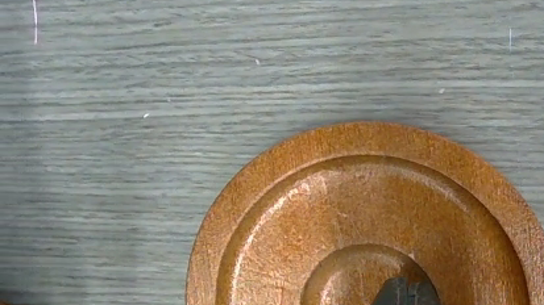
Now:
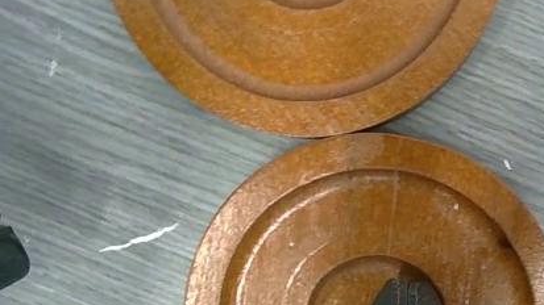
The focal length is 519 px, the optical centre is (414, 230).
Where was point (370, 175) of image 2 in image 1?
moved
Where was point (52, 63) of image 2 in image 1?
out of view
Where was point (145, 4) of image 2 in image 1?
out of view
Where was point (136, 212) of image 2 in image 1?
out of view
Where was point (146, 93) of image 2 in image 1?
out of view
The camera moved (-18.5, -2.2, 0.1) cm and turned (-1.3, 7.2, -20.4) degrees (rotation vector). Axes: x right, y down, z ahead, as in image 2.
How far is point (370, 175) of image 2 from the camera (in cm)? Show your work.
In image 1: it moved, so can't triangulate
Estimated depth ≈ 14.3 cm
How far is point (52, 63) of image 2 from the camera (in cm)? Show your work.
In image 1: out of view, so can't triangulate
Estimated depth ≈ 15.1 cm
